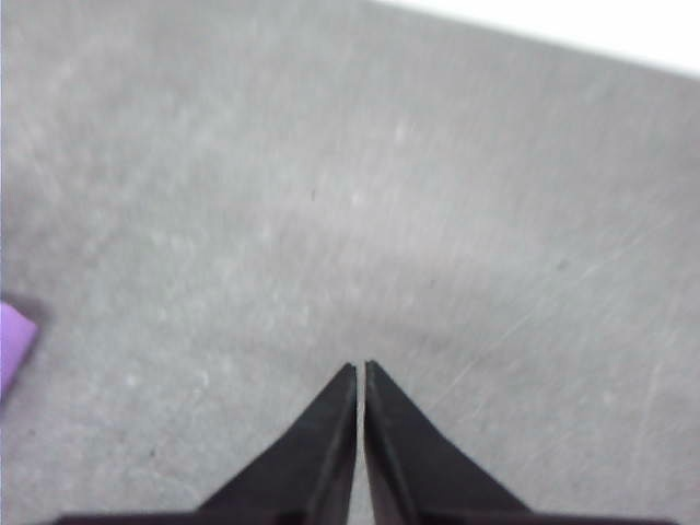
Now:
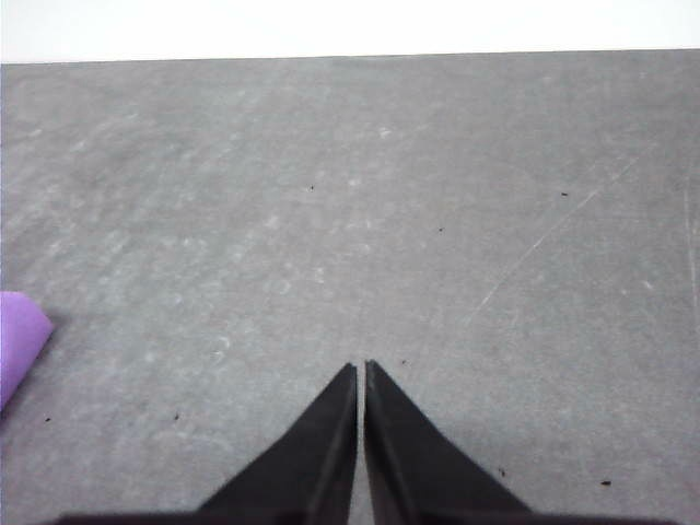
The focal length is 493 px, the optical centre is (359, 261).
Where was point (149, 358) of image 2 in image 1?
[131, 381]
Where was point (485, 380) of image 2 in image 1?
hidden
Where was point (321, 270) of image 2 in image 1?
[306, 310]
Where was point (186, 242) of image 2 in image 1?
[175, 240]
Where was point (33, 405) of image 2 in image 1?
[18, 413]
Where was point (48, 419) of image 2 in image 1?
[33, 432]
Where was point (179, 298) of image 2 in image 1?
[164, 314]
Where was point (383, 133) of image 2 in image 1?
[399, 134]
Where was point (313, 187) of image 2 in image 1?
[314, 195]
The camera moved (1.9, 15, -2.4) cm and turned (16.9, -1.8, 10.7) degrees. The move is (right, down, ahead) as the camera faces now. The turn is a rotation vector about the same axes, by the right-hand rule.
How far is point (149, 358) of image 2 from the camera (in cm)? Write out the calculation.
In image 1: (131, 381)
Lens distortion: small
Corrected for the turn = (131, 381) rotated by (-16.9, 1.8, -10.7) degrees = (163, 595)
Parallax in y = 595 - 358 = 237 px
Pixels from centre = 595 - 261 = 334 px
Depth = (focal length * move down - pixels from centre * move ahead) / parallax = (493 * 15 - 334 * (-2.4)) / 237 = (7395 - (-801.6)) / 237 = 8196.6 / 237 = 34.6 cm
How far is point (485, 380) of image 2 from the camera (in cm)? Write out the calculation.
In image 1: hidden, so can't triangulate
Depth by eye ~ 30.9 cm
